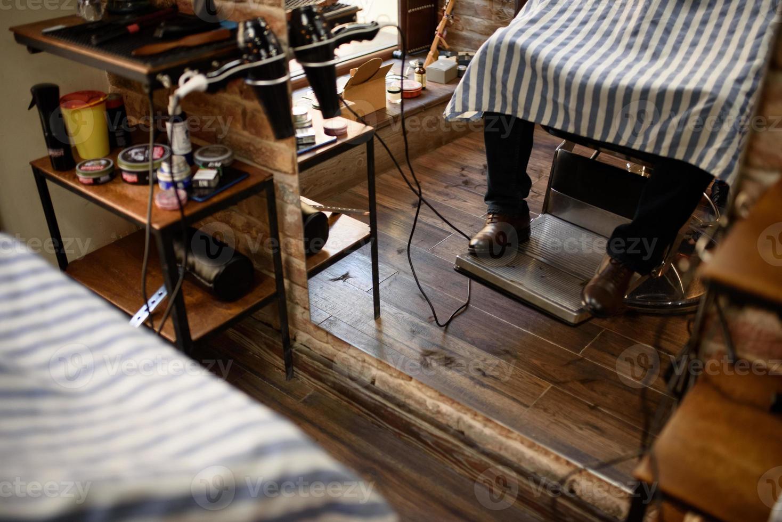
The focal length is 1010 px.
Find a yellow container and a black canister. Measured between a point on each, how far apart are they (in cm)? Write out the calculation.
Yellow container: pixel (87, 123), depth ≈ 227.8 cm
Black canister: pixel (53, 125), depth ≈ 224.2 cm
Gap in the image plane ≈ 6.7 cm
Depth gap = 227.8 - 224.2 = 3.6 cm
Straight-line distance = sqrt(gap in the image plane^2 + depth gap^2) = sqrt(6.7^2 + 3.6^2) = 7.6 cm
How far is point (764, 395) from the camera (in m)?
1.891
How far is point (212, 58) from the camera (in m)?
2.096
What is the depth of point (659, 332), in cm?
265.5
